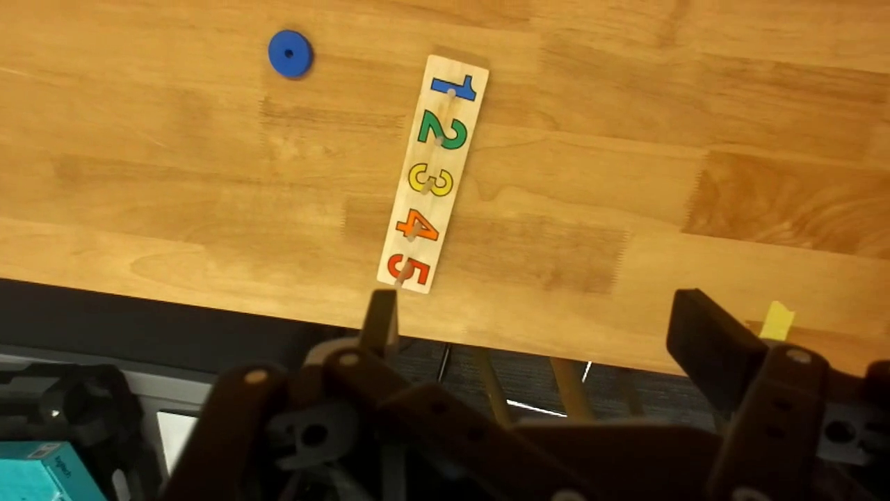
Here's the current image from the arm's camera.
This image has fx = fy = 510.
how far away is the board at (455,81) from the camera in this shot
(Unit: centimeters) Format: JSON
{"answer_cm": 44.3}
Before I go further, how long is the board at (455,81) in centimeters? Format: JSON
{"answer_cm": 22.0}
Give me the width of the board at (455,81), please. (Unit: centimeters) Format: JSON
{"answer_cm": 5.6}
